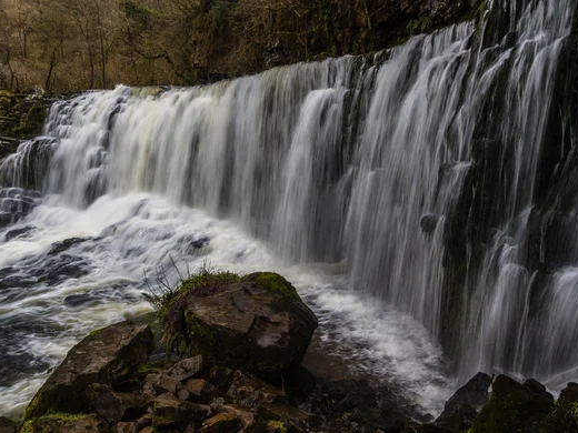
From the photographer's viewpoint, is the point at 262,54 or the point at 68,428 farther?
the point at 262,54

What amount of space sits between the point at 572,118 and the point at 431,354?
9.63 feet

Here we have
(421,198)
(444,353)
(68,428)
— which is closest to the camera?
(68,428)

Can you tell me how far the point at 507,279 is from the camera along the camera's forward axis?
178 inches

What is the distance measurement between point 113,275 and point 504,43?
7.60m

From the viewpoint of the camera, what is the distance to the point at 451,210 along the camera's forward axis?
5355 mm

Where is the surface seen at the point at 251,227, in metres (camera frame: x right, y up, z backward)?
(-0.87, -0.25, -10.41)

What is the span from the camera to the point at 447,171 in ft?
18.5

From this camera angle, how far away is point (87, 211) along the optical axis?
14.1 m

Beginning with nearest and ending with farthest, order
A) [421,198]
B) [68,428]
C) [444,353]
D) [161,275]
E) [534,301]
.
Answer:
[68,428], [534,301], [444,353], [421,198], [161,275]

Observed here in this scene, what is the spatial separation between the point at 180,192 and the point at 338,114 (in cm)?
581

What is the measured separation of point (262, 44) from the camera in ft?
52.0

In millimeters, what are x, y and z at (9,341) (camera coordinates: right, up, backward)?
(-3658, -1636, -5871)

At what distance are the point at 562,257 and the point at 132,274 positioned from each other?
24.1 feet

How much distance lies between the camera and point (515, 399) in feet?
8.92

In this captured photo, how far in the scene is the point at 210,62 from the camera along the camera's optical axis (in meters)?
19.3

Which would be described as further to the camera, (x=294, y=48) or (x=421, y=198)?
(x=294, y=48)

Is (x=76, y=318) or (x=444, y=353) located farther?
(x=76, y=318)

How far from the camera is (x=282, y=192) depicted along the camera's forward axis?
9.71 meters

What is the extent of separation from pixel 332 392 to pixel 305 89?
23.8ft

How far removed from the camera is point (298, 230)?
915 cm

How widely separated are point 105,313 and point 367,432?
4.76 metres

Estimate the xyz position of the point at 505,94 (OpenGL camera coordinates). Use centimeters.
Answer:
(241, 136, -493)
